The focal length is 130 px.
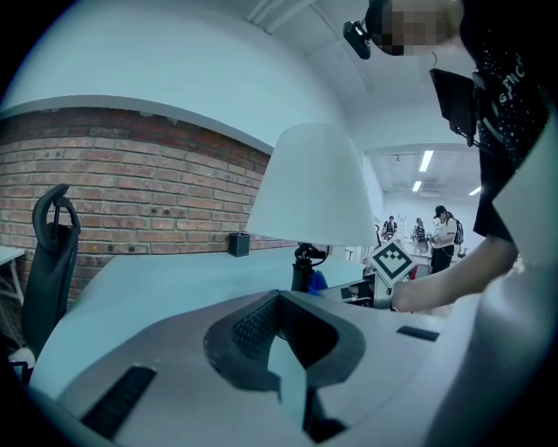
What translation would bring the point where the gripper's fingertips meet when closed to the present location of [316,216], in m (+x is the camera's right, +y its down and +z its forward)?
(0.031, -0.062, 0.021)

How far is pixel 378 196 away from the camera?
3.781 meters

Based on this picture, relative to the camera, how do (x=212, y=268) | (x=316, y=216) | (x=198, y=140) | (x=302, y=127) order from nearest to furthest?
(x=316, y=216) → (x=302, y=127) → (x=212, y=268) → (x=198, y=140)

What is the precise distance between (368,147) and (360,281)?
219.3 cm

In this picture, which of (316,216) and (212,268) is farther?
(212,268)

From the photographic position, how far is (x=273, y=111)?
726mm

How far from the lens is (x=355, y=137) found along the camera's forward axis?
164.3 centimetres

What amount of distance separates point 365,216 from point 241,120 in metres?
0.784

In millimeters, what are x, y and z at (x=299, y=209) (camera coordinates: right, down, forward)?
(22, -16, 136)

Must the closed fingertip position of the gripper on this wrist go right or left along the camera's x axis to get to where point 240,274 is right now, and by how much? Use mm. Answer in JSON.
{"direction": "left", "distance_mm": 155}

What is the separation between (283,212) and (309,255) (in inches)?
5.07

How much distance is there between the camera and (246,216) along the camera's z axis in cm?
83.8

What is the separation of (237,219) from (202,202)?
0.766ft

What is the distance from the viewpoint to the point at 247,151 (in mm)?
792

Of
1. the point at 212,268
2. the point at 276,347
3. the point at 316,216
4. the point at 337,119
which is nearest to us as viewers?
the point at 316,216

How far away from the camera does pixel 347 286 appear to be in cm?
20.3

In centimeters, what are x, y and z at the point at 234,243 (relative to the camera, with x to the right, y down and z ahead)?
(-24.0, 9.7, 69.3)

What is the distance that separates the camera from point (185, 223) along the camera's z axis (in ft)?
1.948

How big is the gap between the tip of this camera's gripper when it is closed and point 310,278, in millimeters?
151

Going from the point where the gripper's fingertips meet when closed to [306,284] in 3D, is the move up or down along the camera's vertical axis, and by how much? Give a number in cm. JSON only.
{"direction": "down", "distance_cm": 5.9}

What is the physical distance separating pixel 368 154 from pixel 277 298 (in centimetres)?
244.6

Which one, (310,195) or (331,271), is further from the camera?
(331,271)

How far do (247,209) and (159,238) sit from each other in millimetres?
525

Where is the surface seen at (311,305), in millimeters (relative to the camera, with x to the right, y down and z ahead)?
(23, 54, 80)

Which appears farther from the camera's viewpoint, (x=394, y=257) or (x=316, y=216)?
(x=394, y=257)

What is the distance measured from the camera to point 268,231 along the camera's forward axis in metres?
0.142

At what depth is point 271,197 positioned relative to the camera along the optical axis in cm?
15.5
